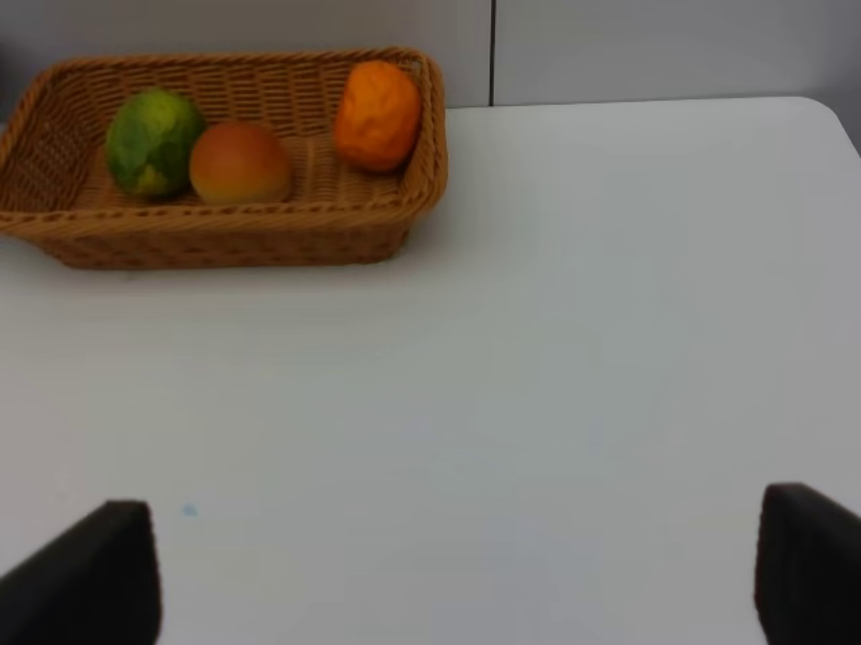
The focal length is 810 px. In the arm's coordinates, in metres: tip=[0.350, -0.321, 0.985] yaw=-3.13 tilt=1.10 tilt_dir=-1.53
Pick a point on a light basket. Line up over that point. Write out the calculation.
Light basket: at (215, 234)
Spot straight below the gripper: below the image
Gap right in the image ≈ -0.147 m
Gap up in the image ≈ 0.319 m
Image right, in the arm's axes = (cos(yaw), sin(yaw)) = (cos(-3.13), sin(-3.13)) = (-1.000, -0.012)
Image up, in the arm's axes = (-sin(yaw), cos(yaw)) = (0.012, -1.000)
Move = gap right × image right + gap up × image up = -0.147 × (-1.000, -0.012) + 0.319 × (0.012, -1.000) = (0.151, -0.317) m
Goal = tip + move = (0.350, -0.321) + (0.151, -0.317) = (0.501, -0.638) m
Distance to move = √(0.151² + (-0.317)²) = 0.351 m
Already lined up (within 0.02 m)? 0.351 ≥ 0.02, so no
